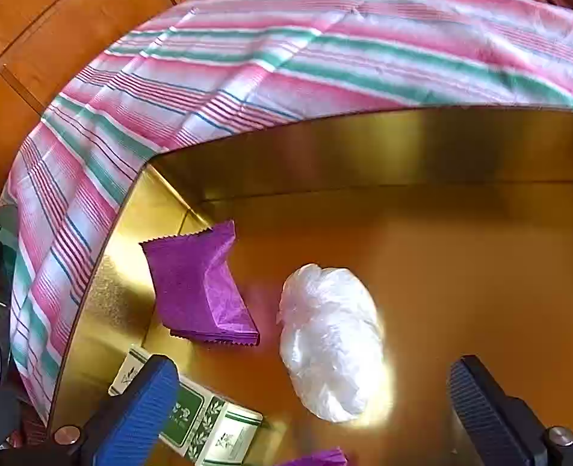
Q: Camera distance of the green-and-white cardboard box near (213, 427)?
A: 12.9 cm
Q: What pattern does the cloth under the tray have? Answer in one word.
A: Stripes
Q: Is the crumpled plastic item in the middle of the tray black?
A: No, the crumpled plastic item is white.
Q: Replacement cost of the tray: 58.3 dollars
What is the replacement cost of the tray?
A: 58.3 dollars
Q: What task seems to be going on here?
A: The gripper seems to be picking up or sorting small items in a container.
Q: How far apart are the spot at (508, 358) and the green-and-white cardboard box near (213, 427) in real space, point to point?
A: 12.5 cm
